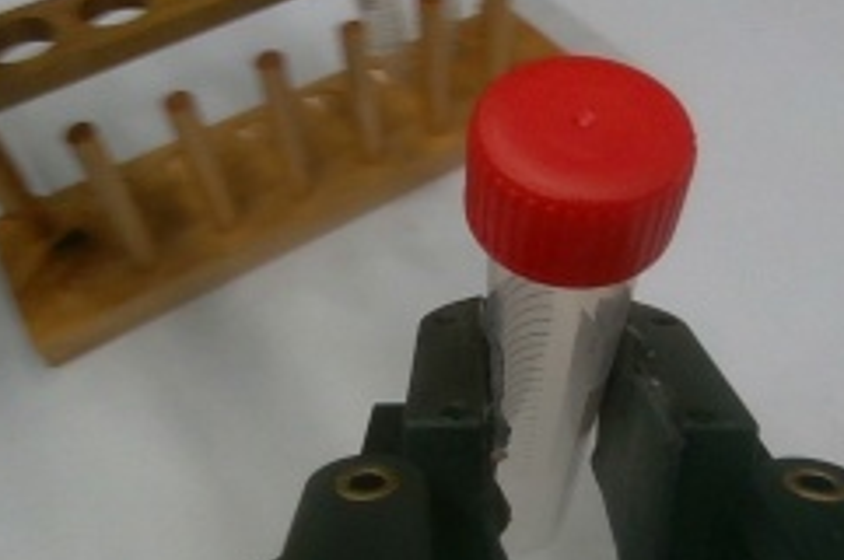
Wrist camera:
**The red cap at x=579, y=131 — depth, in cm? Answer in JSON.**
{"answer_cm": 5.6}

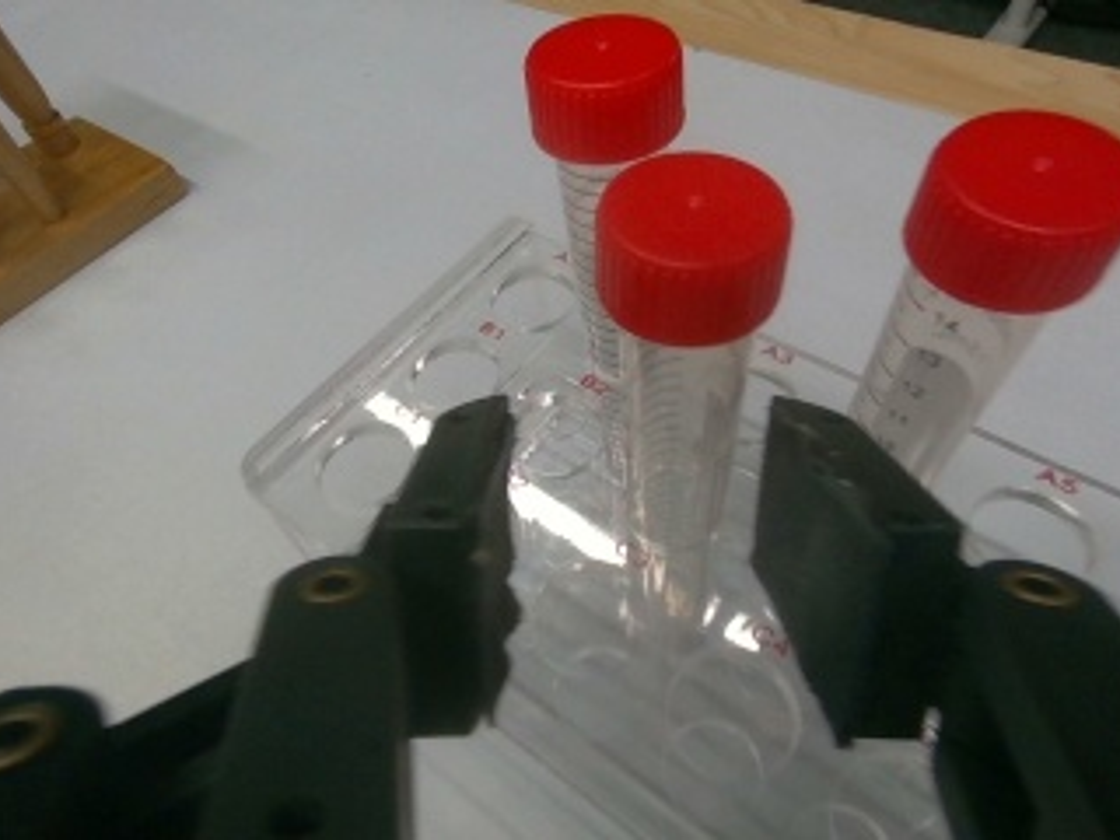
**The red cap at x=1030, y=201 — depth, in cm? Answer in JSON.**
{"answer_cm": 7.3}

